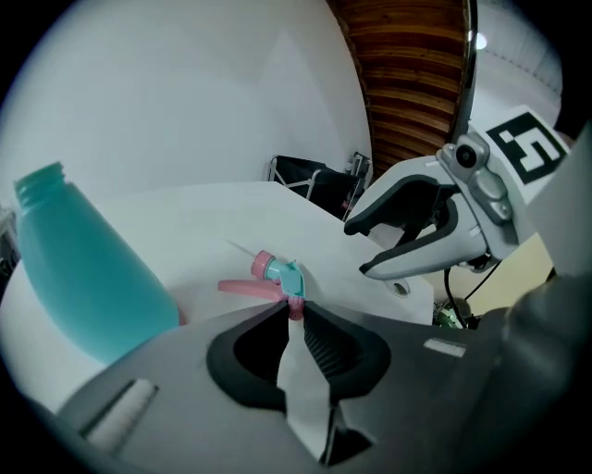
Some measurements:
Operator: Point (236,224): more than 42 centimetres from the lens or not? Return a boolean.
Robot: false
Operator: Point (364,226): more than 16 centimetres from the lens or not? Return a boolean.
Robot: false
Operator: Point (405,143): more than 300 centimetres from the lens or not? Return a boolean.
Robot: false
